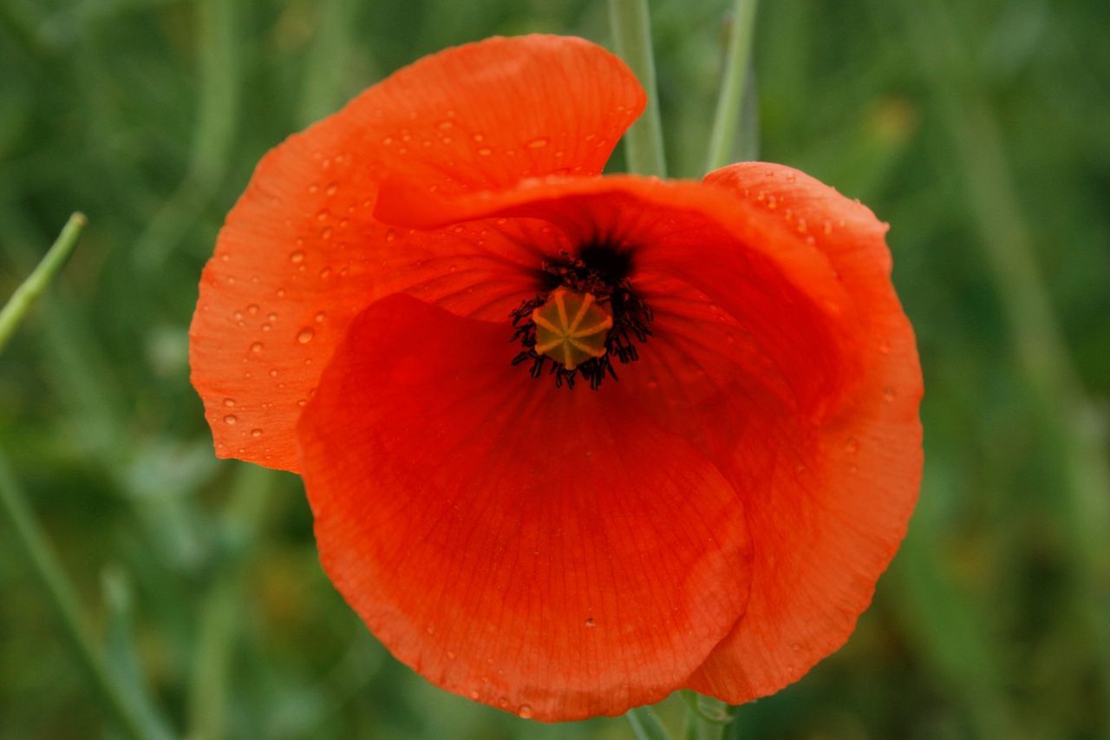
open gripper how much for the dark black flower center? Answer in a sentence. The estimated width of the dark black flower center is 0.016 m.
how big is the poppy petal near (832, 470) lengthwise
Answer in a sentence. A ruler laid along the poppy petal near (832, 470) would read about 0.042 m.
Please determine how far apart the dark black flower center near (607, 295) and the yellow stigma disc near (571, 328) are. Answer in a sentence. The segment joining the dark black flower center near (607, 295) and the yellow stigma disc near (571, 328) has a length of 0.007 m.
